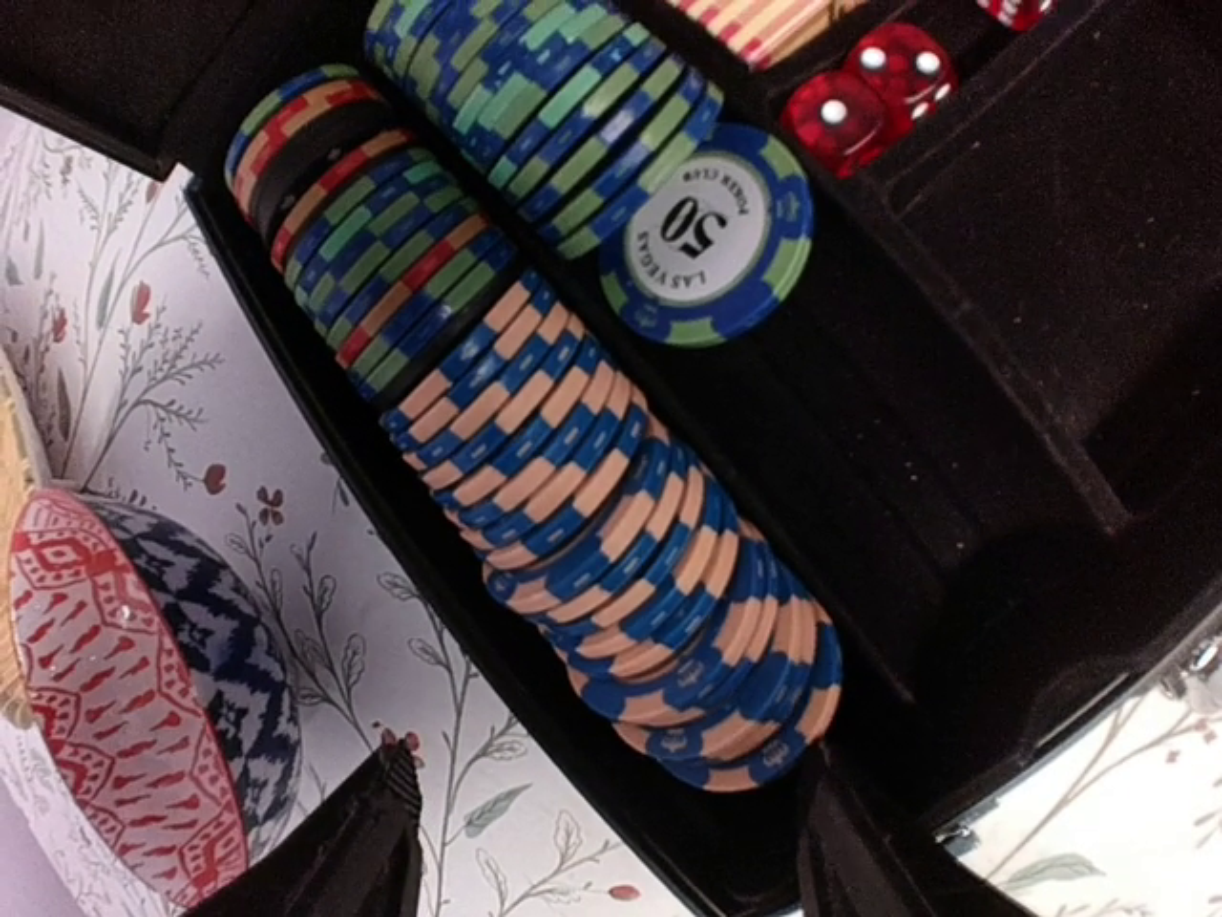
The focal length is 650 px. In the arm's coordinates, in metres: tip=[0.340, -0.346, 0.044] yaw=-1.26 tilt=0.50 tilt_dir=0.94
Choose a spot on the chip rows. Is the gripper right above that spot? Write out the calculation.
Chip rows: pixel (611, 516)
Going straight down, the gripper lands at: (627, 749)
Offset right in the picture ≈ 0.001 m
Offset up in the picture ≈ 0.043 m
Picture right, in the arm's axes = (cos(yaw), sin(yaw)) = (cos(-1.26), sin(-1.26)) = (0.306, -0.952)
Picture up, in the arm's axes = (-sin(yaw), cos(yaw)) = (0.952, 0.306)
Move = offset right × picture right + offset up × picture up = 0.001 × (0.306, -0.952) + 0.043 × (0.952, 0.306) = (0.041, 0.012) m
Target = tip + move = (0.340, -0.346) + (0.041, 0.012) = (0.381, -0.334) m
Length of the move = √(0.041² + 0.012²) = 0.043 m
Lined up (within 0.02 m)? 0.043 ≥ 0.02, so no
